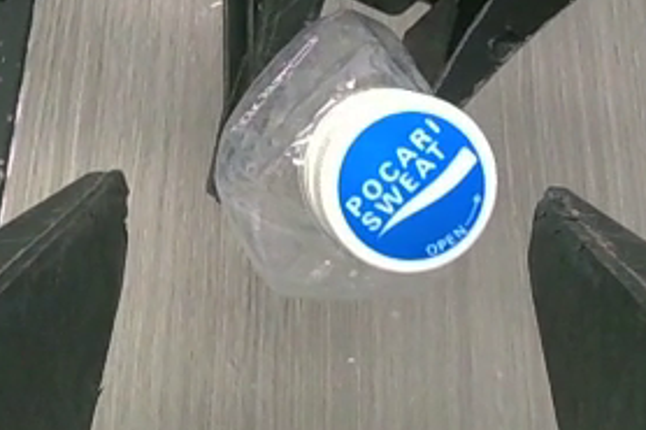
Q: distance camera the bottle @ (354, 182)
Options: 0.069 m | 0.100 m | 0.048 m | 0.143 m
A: 0.143 m
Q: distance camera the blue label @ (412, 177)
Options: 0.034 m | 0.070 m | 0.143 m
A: 0.143 m
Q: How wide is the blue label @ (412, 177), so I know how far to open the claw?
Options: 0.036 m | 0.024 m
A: 0.024 m
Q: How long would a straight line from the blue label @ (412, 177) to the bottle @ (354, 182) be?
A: 0.009 m
